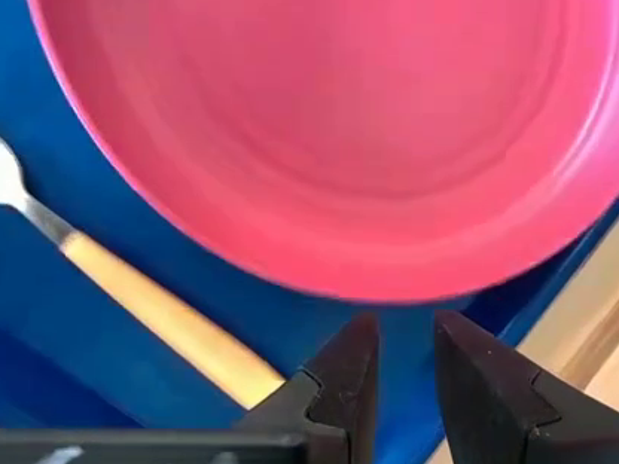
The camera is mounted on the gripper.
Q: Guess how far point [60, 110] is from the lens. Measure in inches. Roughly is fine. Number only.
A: 8
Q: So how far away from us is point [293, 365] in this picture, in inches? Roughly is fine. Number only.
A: 8
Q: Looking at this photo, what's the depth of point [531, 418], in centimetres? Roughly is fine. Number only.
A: 6
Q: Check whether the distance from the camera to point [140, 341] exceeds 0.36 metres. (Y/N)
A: N.
